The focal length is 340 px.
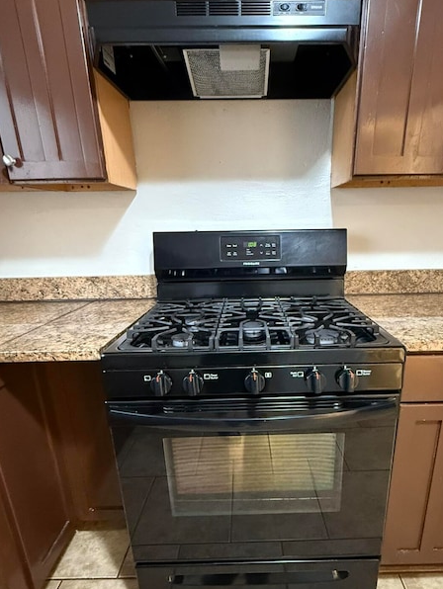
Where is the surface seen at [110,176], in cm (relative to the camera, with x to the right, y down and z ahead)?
(-39, -41, 133)

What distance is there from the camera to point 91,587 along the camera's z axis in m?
1.24

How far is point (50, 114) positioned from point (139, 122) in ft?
1.35

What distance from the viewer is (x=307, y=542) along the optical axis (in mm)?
1022

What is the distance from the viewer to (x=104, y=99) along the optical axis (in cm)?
132

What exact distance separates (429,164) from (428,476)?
1055 mm

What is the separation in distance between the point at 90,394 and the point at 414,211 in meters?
1.60

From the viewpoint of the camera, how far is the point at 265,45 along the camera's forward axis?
117 centimetres

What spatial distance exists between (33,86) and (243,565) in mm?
1709

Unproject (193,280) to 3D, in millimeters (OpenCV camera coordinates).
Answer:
(-114, -49, 1524)

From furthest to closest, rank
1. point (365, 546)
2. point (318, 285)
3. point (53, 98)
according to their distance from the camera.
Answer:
point (318, 285) → point (53, 98) → point (365, 546)

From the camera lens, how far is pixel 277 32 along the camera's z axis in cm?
111

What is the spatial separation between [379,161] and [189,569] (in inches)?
60.0

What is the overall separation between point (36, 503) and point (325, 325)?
1190 millimetres

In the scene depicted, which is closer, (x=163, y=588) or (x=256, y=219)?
(x=163, y=588)

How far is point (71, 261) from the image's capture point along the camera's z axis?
170 centimetres

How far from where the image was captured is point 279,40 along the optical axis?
1.12 m

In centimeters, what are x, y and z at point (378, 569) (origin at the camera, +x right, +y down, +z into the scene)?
(55, 96, 104)

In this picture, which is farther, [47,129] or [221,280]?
[221,280]

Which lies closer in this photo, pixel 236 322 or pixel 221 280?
pixel 236 322

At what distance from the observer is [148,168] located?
1.61 metres

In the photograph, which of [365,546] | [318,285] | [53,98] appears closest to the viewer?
[365,546]

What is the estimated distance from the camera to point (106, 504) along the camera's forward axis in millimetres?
1434
